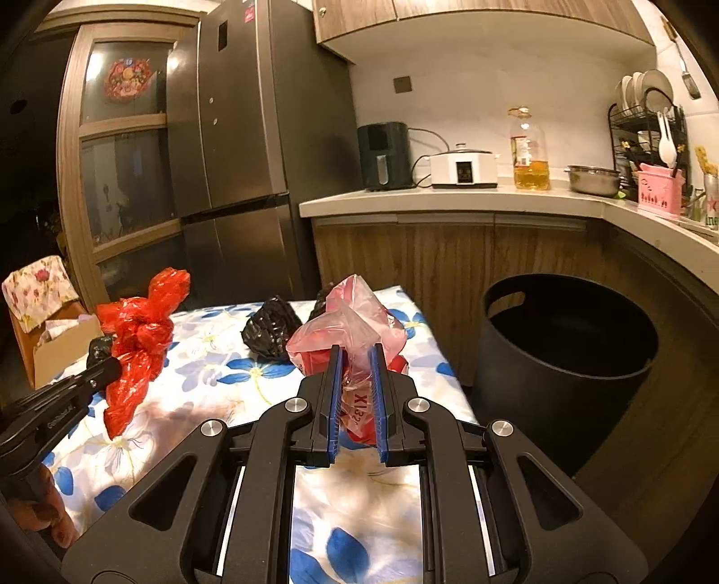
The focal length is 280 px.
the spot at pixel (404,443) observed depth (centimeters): 6.8
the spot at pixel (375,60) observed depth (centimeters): 106.2
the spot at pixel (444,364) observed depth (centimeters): 31.6
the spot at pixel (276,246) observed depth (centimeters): 89.7
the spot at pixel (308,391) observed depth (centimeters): 9.1
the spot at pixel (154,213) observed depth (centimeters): 109.5
